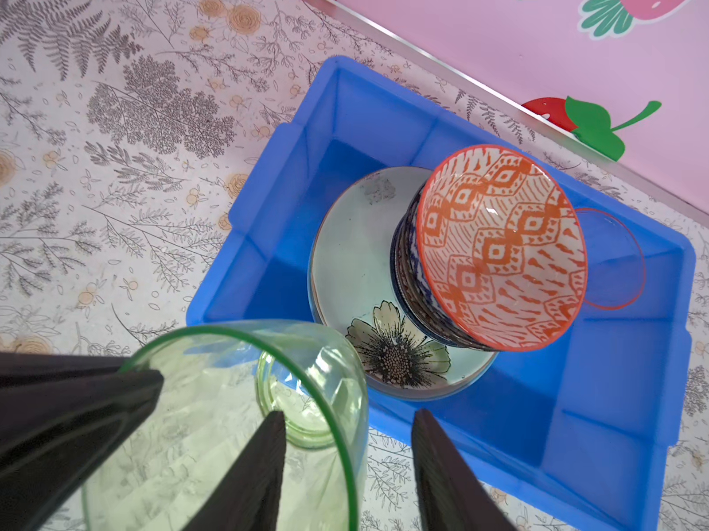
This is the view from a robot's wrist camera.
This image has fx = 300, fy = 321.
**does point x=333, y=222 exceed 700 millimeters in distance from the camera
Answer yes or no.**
no

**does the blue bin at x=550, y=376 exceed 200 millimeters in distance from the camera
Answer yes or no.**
yes

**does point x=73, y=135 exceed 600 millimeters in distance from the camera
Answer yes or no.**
no

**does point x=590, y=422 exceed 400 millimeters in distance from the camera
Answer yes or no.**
no

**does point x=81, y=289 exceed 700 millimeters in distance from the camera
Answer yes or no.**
no

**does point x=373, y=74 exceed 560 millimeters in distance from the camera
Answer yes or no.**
no

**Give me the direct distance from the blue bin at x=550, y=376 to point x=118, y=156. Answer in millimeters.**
~509 millimeters

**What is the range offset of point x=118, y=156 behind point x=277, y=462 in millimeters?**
~224 millimeters

